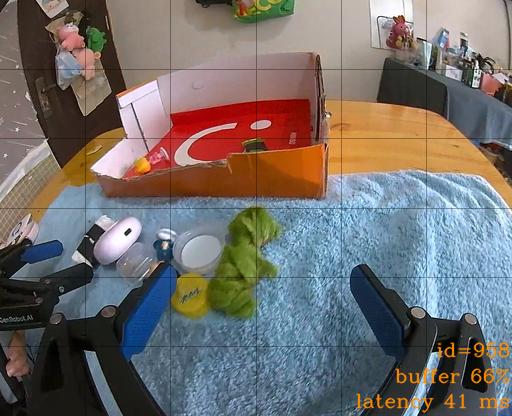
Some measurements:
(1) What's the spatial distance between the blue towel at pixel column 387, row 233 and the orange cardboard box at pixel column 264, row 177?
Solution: Approx. 10.6 centimeters.
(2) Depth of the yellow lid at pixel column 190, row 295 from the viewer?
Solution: Approx. 12.9 centimeters.
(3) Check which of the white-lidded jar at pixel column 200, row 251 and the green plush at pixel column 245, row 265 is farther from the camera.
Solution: The white-lidded jar.
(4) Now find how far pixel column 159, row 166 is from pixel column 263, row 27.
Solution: Approx. 100.1 centimeters.
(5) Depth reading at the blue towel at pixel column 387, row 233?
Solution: Approx. 14.2 centimeters.
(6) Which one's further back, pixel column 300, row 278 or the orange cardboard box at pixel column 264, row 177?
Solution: The orange cardboard box at pixel column 264, row 177.
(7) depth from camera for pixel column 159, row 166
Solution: Approx. 26.7 centimeters.
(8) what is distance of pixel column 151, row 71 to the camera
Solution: Approx. 102.3 centimeters.
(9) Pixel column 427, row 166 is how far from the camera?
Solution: Approx. 19.8 centimeters.
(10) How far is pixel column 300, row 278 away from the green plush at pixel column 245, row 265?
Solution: Approx. 3.8 centimeters.
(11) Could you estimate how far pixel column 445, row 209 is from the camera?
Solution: Approx. 13.7 centimeters.
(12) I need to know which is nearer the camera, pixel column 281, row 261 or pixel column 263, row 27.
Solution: Pixel column 281, row 261.
